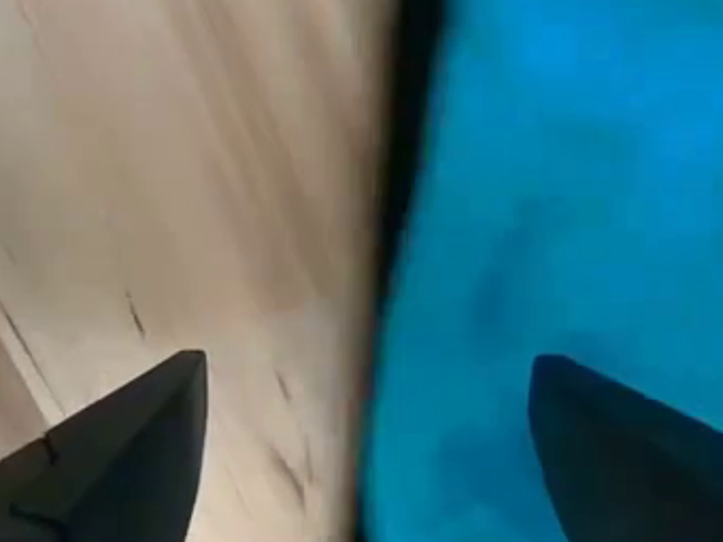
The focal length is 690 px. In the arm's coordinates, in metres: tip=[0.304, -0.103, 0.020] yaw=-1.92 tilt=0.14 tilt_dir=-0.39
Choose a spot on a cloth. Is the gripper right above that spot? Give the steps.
Cloth: at (702, 109)
Going straight down, the gripper lands at: (368, 378)
Gap right in the picture ~ 0.047 m
Gap up in the picture ~ 0.045 m
Picture right, in the arm's axes = (cos(yaw), sin(yaw)) = (cos(-1.92), sin(-1.92)) = (-0.342, -0.940)
Picture up, in the arm's axes = (-sin(yaw), cos(yaw)) = (0.940, -0.342)
Move = gap right * picture right + gap up * picture up = 0.047 * (-0.342, -0.940) + 0.045 * (0.940, -0.342) = (0.026, -0.060) m
Goal = tip + move = (0.304, -0.103) + (0.026, -0.060) = (0.330, -0.163) m
Distance to move = sqrt(0.026**2 + (-0.060)**2) = 0.065 m
Lined up (within 0.02 m)? 0.065 >= 0.02, so no
